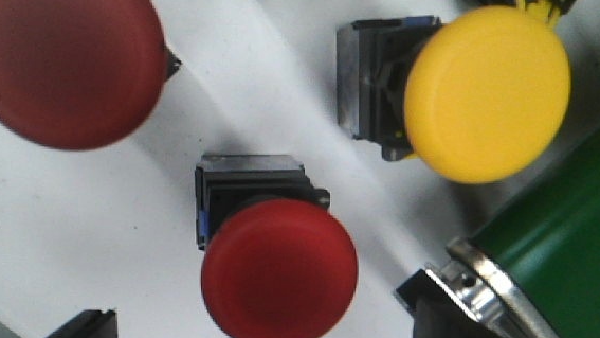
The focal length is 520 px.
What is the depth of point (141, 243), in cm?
19.3
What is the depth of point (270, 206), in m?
0.120
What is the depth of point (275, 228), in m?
0.118
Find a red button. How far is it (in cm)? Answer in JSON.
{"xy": [279, 271], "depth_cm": 12.2}
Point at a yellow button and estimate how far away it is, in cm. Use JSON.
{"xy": [489, 81], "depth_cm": 11.5}
